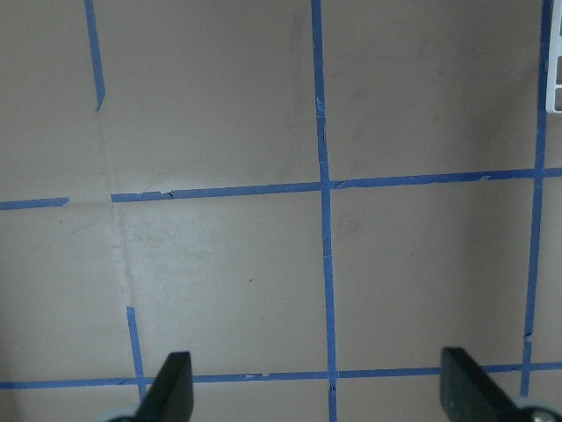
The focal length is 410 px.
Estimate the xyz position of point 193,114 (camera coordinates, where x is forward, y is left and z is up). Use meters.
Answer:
(0.457, 0.100, 0.108)

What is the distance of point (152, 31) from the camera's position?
0.441 metres

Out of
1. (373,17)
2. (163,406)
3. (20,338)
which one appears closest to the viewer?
(163,406)

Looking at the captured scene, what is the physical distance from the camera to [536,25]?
424 millimetres

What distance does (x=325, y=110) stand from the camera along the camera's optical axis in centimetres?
45.0

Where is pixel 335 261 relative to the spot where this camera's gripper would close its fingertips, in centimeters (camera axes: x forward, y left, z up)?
(32.4, -5.1, -0.2)

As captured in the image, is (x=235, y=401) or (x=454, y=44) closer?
(x=454, y=44)

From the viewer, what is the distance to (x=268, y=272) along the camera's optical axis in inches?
19.32

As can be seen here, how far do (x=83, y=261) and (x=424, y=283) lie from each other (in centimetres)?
41.2

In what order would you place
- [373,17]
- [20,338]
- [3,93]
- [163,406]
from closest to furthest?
[163,406]
[373,17]
[3,93]
[20,338]

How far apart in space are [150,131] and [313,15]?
0.218 m

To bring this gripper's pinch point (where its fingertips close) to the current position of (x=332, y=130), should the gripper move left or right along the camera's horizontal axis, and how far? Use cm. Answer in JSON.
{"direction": "right", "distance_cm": 4.3}

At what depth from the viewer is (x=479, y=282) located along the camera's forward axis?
1.582ft

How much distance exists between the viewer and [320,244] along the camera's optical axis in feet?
1.578

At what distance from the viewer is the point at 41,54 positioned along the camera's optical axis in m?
0.450

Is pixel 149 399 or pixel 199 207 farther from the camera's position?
pixel 199 207

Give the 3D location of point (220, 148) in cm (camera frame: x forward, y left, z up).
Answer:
(46.3, 7.0, 7.1)

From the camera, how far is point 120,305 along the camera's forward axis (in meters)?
0.507

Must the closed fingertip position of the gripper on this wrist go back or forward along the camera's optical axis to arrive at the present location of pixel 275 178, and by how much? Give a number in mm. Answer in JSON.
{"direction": "forward", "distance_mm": 307}

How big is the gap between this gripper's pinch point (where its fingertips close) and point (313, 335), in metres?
0.358

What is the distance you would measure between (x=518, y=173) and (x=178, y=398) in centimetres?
45.2

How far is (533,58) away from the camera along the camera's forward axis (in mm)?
430

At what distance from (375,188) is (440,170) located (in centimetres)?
7.4

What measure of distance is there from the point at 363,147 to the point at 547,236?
236 mm

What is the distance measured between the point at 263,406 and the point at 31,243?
0.355 metres

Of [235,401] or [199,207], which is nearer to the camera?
[199,207]

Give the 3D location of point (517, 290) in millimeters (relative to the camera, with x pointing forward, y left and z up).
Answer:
(482, -278, -94)
